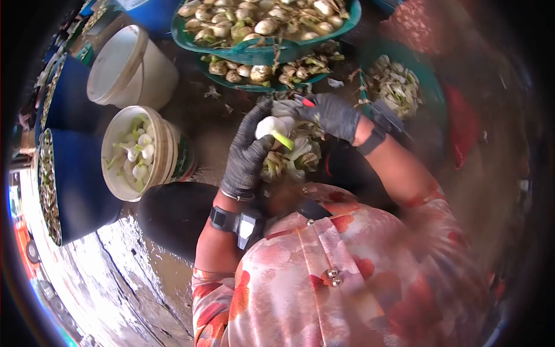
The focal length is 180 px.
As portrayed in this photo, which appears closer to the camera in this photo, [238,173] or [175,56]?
[238,173]

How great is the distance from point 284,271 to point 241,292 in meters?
0.066

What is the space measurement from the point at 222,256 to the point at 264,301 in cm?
14.1

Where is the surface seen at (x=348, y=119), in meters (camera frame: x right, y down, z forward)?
(0.110, -0.092, 0.257)

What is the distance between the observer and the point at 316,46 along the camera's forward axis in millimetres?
444

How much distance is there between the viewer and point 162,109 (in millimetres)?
684

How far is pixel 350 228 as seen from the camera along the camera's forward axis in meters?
0.208

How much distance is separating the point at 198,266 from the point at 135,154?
0.405 m

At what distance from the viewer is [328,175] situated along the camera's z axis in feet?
2.096

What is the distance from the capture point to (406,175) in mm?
250

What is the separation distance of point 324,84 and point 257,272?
30.40 inches

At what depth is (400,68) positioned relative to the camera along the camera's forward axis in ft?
1.909

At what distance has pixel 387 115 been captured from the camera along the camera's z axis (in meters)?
0.253

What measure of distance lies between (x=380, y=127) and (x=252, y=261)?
0.284 metres

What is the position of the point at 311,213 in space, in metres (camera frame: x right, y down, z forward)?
(0.053, 0.060, 0.285)

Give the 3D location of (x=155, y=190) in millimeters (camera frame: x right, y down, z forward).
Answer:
(-266, 29, 316)

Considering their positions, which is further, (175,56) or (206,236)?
(175,56)

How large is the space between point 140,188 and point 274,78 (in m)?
0.563

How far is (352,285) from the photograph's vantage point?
0.469 ft

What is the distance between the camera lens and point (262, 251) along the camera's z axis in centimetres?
22.2
